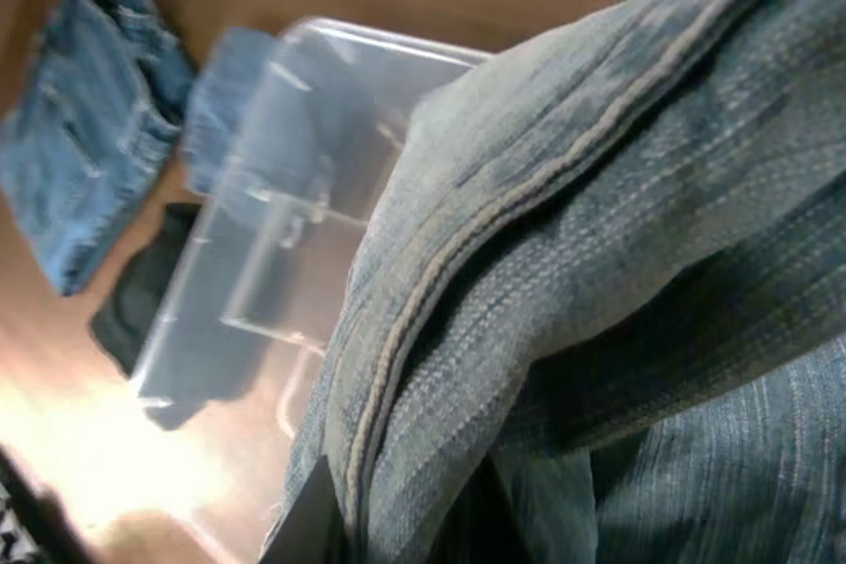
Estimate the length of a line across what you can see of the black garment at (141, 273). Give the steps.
True span ≈ 15.2 cm
Edge pixels: (108, 353), (171, 203)
Span in the image = sqrt((171 - 108)^2 + (353 - 203)^2) = 163 px
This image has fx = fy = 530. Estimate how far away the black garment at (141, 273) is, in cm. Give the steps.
Distance = focal length * true span / span in the image = 530 * 15.2 / 163 = 49.4 cm
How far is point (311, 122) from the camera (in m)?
0.333
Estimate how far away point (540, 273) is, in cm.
6.9
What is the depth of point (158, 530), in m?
0.470
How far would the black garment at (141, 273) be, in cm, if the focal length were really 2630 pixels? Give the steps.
Distance = focal length * true span / span in the image = 2630 * 15.2 / 163 = 245.3 cm
